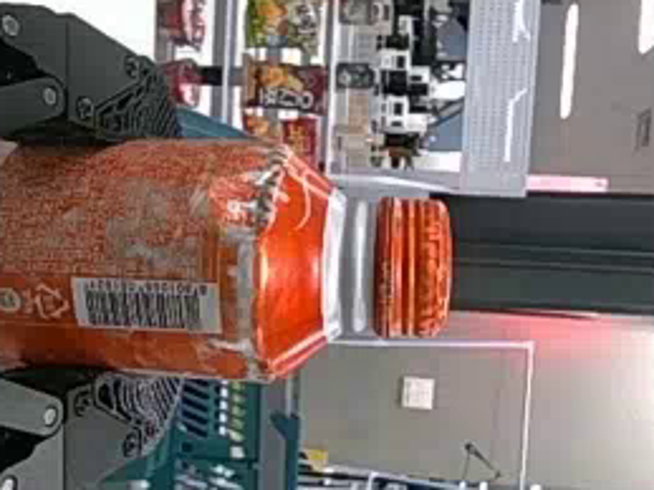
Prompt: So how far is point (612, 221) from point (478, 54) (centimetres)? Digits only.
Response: 61

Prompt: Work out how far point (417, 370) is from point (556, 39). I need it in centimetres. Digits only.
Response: 501

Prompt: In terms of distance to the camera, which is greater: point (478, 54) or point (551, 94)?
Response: point (551, 94)

